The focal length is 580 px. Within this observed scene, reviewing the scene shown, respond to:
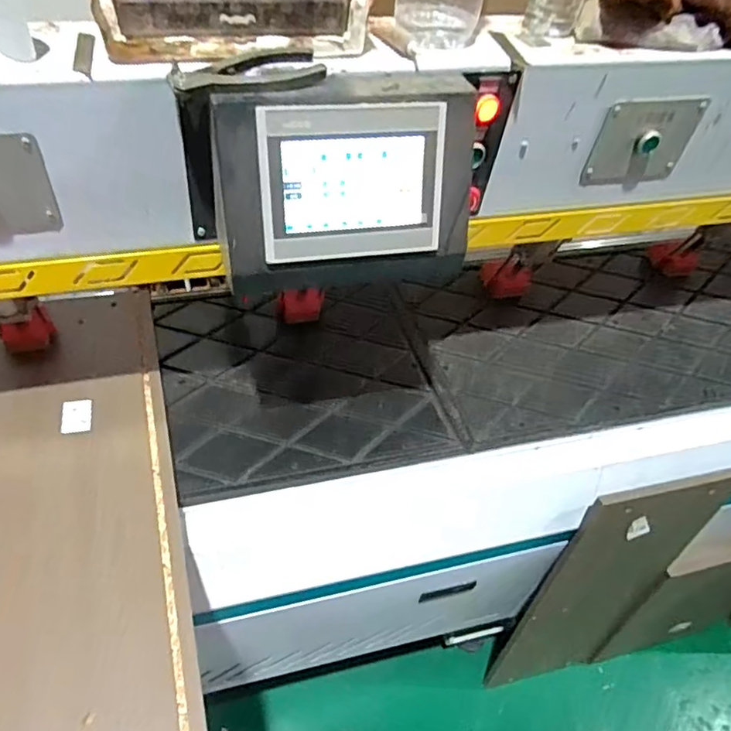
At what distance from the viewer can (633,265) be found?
129.6 cm

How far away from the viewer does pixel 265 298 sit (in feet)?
3.499

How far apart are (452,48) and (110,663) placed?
79.7 cm

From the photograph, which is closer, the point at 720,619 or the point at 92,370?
the point at 92,370

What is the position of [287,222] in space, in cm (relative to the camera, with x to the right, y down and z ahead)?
(-8.6, -14.8, 63.1)

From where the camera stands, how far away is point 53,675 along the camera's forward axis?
57.2 cm

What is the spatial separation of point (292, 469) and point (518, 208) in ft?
1.596

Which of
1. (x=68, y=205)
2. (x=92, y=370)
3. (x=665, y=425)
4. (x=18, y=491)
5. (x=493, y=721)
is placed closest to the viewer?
(x=68, y=205)

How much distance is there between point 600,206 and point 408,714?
1223mm

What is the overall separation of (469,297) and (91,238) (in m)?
0.750

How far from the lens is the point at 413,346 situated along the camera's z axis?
3.442 ft

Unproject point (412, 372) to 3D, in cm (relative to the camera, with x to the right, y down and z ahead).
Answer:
(7.8, 1.8, 101.4)

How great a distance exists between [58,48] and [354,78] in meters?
0.308

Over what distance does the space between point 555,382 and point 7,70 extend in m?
0.861

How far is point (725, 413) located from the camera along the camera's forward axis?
104.2 centimetres

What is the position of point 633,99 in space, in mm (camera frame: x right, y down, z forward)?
(328, -322, 794)

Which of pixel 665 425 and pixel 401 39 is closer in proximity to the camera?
pixel 401 39

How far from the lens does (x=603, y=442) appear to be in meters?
0.981

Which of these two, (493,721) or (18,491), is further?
(493,721)

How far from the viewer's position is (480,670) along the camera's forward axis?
4.760 ft

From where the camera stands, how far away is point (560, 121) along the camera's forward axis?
30.81 inches

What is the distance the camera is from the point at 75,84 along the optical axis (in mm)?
575

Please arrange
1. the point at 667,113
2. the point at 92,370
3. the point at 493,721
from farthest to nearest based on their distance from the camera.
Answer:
1. the point at 493,721
2. the point at 92,370
3. the point at 667,113
